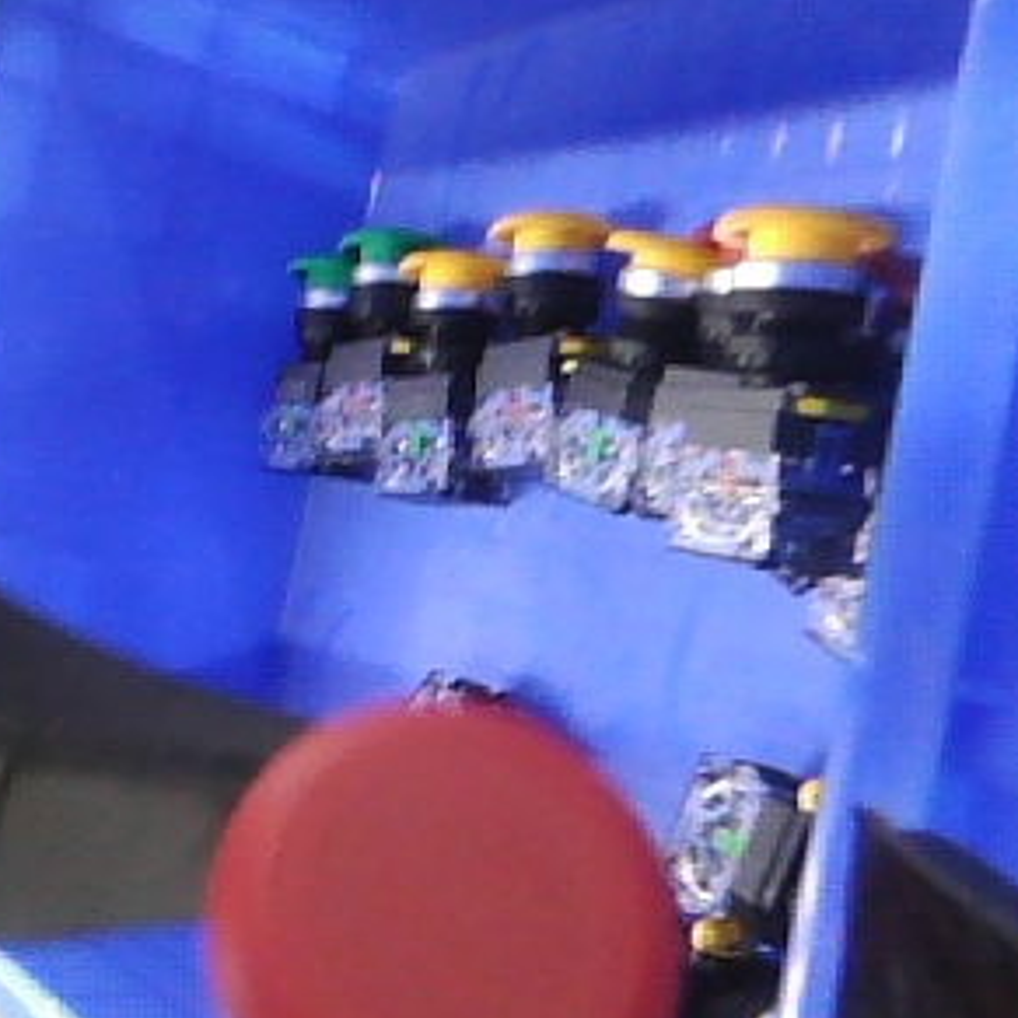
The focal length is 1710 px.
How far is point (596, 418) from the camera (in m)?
0.447
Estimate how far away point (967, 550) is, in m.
0.183
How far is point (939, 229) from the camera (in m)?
0.195
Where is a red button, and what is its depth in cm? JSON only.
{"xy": [446, 925], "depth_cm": 12.2}
